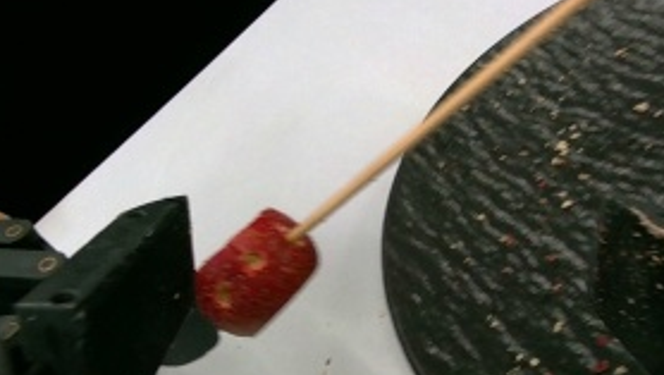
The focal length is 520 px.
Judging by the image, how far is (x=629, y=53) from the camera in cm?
18.9

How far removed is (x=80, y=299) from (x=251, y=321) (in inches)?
2.25

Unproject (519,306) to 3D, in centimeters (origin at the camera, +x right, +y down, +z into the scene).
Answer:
(5.6, 3.5, 15.1)

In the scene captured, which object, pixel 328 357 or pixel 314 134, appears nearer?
pixel 328 357

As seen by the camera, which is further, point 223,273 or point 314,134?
point 314,134

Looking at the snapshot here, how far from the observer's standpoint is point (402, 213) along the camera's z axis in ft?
0.625

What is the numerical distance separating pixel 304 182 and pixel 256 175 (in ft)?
0.145

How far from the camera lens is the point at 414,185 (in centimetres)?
19.7

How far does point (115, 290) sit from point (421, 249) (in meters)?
0.124

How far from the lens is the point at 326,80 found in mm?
337

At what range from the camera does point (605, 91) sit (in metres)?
0.186

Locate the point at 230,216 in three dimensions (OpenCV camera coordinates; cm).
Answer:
(-5.7, 1.6, 29.7)

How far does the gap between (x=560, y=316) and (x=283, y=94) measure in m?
0.255

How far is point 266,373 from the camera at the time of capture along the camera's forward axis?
0.208m

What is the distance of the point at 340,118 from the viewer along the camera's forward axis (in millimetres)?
298

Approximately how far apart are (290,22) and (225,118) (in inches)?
4.31

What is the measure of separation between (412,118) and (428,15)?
0.307ft

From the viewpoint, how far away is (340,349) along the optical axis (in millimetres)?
195

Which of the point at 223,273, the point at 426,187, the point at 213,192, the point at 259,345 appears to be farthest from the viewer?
the point at 213,192

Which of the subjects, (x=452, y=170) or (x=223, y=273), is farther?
(x=452, y=170)

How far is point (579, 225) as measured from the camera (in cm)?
16.0

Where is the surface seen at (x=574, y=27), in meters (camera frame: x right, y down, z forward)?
(0.099, -0.065, 0.207)

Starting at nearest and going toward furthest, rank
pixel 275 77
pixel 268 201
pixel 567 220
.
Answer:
1. pixel 567 220
2. pixel 268 201
3. pixel 275 77
